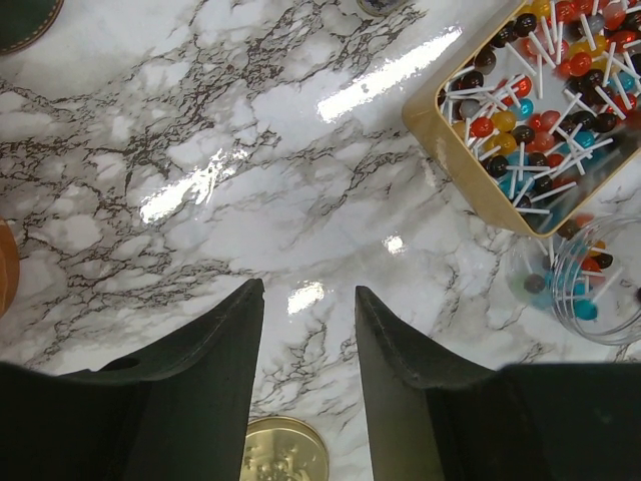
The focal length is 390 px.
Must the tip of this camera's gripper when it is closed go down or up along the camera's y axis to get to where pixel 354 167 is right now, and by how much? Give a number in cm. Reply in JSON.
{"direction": "up", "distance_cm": 7.0}

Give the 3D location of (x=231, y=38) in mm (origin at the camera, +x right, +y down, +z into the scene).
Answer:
(-55, -125, 235)

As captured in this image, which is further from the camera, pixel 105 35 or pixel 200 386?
pixel 105 35

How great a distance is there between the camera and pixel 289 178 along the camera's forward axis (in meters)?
0.256

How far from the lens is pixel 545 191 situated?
0.266m

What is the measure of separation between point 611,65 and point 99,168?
337mm

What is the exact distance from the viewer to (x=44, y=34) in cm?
21.9

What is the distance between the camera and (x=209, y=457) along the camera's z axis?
83 mm

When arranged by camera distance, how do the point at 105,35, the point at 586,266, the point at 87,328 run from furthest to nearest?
1. the point at 586,266
2. the point at 87,328
3. the point at 105,35

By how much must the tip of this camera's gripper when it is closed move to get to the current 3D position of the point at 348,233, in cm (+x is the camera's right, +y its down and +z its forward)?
(2.3, -2.6, 12.0)

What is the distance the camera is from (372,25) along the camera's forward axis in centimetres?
24.6

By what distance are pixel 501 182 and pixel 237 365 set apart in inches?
9.09

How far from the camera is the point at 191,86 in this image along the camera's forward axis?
0.236 metres

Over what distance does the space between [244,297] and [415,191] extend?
0.582 ft

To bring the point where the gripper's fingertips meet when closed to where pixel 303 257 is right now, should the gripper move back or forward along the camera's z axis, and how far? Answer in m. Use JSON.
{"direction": "forward", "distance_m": 0.118}

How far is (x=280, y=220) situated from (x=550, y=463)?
9.35 inches

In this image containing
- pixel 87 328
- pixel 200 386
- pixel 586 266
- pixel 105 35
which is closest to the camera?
pixel 200 386

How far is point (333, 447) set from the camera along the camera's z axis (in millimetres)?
299

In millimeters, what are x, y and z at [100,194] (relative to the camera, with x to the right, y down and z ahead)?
(-137, -31, 239)

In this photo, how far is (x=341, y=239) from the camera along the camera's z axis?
0.269m

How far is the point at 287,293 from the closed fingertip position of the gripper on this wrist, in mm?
123

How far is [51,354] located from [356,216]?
0.720ft

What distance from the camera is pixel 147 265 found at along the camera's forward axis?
0.826ft

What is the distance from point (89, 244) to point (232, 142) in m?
0.110

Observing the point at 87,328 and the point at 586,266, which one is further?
the point at 586,266

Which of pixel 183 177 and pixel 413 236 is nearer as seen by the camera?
pixel 183 177

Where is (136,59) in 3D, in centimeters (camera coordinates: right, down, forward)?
(-11.0, -10.9, 22.9)
